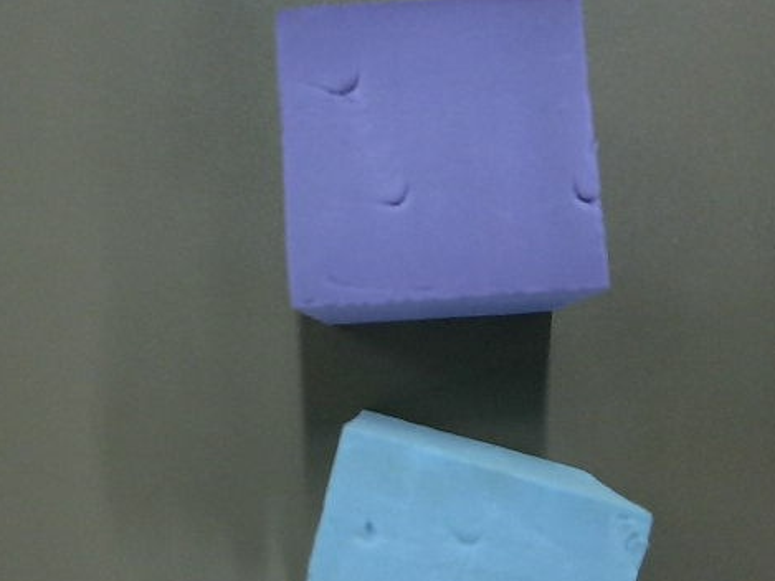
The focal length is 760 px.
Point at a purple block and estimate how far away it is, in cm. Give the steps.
Pixel: (443, 174)
Edges: (285, 168), (595, 148)
Apparent size = √((595 − 285)² + (168 − 148)²) = 311 px
Real size ≈ 6.0 cm
Distance from the camera = focal length × real size ÷ apparent size = 760 × 6.0 ÷ 311 = 14.7 cm
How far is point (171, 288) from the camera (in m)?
0.21
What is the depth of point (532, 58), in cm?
15.0
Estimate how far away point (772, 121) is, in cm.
20.8
